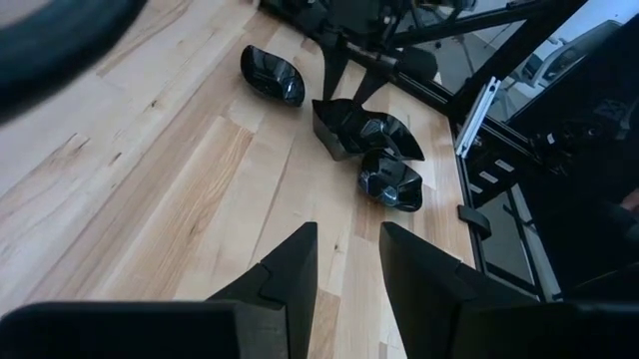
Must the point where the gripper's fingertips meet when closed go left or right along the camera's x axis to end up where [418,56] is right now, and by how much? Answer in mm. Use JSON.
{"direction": "right", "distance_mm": 99}

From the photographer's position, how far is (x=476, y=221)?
0.455 metres

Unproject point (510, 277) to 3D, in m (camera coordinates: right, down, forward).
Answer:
(1.107, 0.557, 1.878)

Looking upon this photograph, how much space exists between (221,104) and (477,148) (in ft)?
1.757

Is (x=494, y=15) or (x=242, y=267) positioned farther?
(x=494, y=15)

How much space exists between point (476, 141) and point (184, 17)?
1.871ft

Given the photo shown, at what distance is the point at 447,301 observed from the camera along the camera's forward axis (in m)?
0.062

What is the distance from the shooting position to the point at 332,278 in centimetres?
30.3

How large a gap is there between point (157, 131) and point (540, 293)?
7.519 feet

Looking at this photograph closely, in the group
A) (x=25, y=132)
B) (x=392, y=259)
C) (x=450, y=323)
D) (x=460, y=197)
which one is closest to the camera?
(x=450, y=323)

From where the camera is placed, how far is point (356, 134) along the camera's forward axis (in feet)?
1.404

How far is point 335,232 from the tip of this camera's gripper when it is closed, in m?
0.230

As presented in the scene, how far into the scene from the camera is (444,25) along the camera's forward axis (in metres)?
0.524

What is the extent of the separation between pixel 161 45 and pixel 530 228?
2.523 metres

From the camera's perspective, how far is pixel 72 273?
211 millimetres

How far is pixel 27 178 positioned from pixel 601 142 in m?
0.835

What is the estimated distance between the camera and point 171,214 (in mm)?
266

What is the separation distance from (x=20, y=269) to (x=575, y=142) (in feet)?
2.708

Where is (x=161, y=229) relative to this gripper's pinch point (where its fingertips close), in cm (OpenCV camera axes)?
(-13.7, 1.8, 14.6)

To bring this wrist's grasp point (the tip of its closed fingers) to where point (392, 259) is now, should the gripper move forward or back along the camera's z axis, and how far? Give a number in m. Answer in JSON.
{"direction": "back", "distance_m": 0.017}

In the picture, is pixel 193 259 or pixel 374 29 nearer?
pixel 193 259

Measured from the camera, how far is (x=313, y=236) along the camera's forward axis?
0.093 metres

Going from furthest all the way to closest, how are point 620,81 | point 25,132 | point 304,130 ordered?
point 620,81 → point 304,130 → point 25,132

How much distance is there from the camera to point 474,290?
6.2cm

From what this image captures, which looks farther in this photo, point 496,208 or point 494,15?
point 496,208

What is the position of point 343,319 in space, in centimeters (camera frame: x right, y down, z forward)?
(2.0, 12.1, 28.4)

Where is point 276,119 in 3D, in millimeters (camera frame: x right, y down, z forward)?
(-56, -78, 397)
